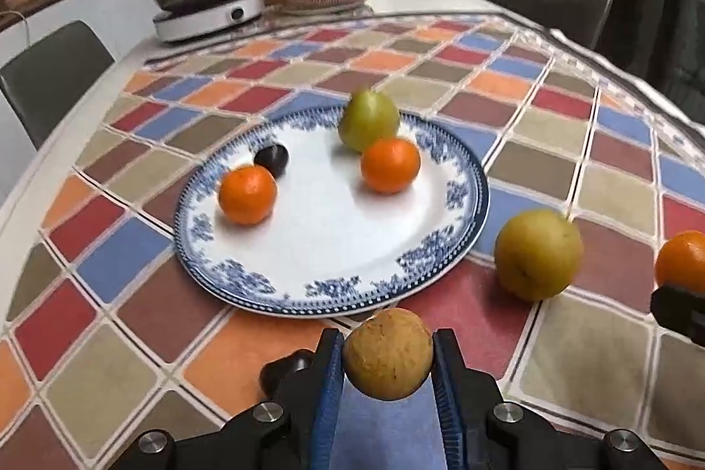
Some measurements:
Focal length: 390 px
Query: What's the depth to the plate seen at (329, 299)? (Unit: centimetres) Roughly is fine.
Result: About 20 centimetres.
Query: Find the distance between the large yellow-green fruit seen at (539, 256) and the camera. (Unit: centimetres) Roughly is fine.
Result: 18 centimetres from the camera.
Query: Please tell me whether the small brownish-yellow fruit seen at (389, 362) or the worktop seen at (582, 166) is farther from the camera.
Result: I'd go with the worktop.
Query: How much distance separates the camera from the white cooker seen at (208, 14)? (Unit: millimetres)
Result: About 592 millimetres.
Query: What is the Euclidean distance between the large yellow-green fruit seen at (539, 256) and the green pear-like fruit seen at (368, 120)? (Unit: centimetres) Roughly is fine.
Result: 16 centimetres
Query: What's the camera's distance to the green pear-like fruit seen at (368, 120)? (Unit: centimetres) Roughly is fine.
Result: Its depth is about 28 centimetres.
